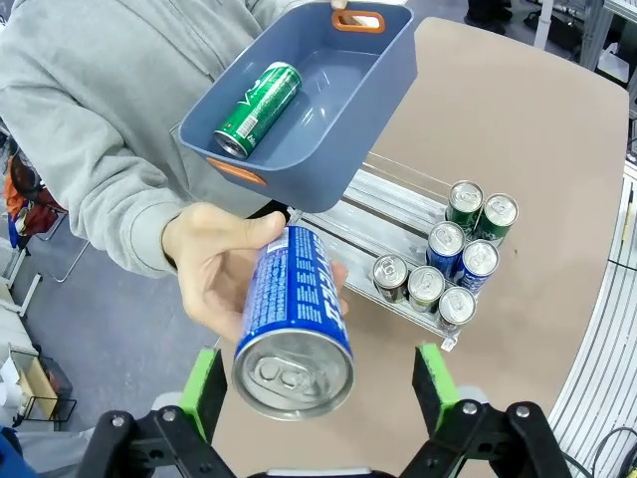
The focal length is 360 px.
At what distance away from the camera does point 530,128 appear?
646 mm

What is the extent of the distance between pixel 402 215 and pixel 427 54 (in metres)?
0.451

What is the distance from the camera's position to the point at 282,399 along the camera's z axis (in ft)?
0.530

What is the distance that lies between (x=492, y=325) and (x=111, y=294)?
79.28 inches

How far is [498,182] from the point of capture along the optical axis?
0.626 metres

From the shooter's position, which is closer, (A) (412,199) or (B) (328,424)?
(B) (328,424)

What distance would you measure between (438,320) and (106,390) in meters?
1.910

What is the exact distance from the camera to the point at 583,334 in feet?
1.616

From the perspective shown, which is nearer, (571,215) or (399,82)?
(399,82)

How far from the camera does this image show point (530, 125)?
25.51 inches

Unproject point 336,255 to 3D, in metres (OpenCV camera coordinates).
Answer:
(0.030, 0.025, 0.654)

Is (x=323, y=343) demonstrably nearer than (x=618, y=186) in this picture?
Yes

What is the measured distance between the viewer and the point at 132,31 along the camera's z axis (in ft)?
1.309

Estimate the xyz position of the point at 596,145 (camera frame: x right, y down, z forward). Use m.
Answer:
(0.600, -0.208, 0.594)

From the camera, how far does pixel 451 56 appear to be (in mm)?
758

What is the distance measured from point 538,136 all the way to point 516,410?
2.390 feet

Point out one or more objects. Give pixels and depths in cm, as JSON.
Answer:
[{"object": "green can", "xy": [258, 109], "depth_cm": 41.0}]

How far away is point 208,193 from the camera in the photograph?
2.089 ft
